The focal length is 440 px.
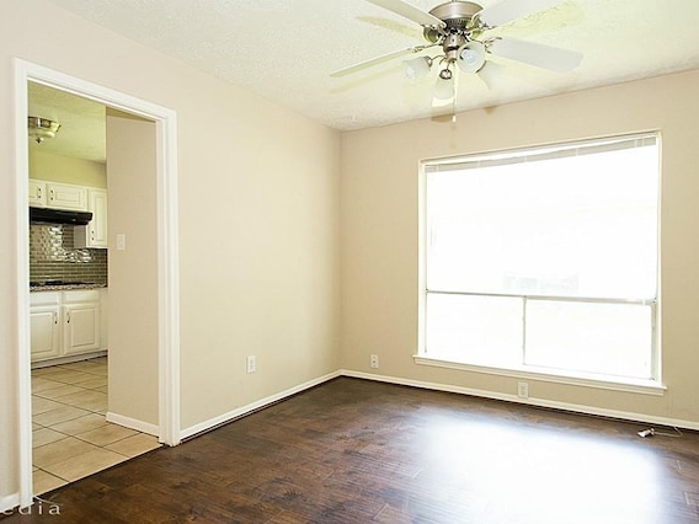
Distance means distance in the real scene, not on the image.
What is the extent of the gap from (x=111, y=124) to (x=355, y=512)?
311 cm

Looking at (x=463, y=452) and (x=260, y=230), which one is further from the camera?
(x=260, y=230)

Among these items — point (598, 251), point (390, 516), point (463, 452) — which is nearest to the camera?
point (390, 516)

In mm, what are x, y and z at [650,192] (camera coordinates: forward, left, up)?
(3331, -2299, 531)

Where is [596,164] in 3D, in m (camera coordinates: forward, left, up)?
(3.51, -1.98, 0.79)

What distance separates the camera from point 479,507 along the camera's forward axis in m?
2.21

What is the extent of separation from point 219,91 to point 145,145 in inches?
26.9

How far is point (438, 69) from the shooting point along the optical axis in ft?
10.3

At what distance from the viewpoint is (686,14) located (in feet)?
7.77

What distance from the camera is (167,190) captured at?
9.77 feet

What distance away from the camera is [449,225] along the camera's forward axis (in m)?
4.22

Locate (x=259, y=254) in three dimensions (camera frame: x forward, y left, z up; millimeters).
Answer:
(3737, 755, 67)

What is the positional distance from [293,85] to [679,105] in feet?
9.35

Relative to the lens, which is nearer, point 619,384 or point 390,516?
point 390,516

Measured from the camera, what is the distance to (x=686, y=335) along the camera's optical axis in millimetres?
3155

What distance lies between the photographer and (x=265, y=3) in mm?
2322

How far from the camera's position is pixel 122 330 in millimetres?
3325

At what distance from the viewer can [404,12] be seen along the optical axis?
1.76m

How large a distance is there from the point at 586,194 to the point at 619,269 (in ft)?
2.13

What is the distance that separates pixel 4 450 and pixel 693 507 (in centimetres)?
340

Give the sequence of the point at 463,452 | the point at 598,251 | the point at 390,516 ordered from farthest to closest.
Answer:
the point at 598,251, the point at 463,452, the point at 390,516

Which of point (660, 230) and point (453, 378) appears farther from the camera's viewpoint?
point (453, 378)

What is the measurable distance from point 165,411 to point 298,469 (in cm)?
103
